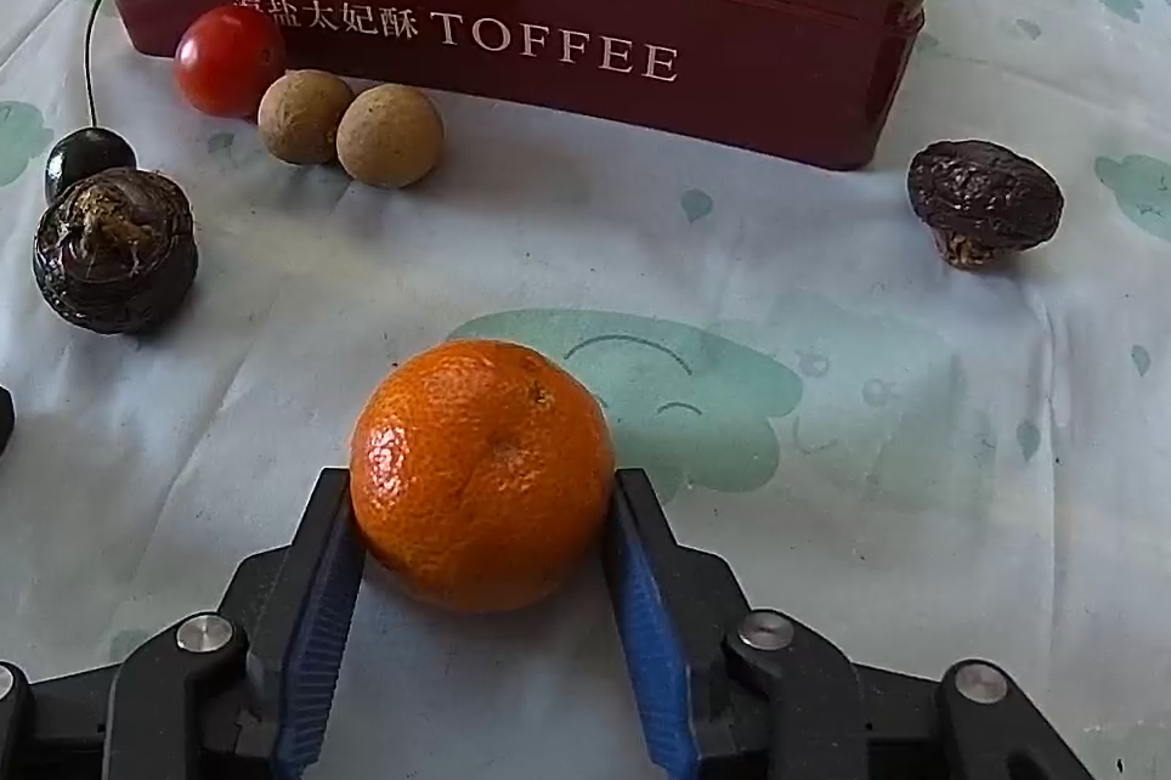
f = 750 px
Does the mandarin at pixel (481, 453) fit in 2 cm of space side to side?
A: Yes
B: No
B

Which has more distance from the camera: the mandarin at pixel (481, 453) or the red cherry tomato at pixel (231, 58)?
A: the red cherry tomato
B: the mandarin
A

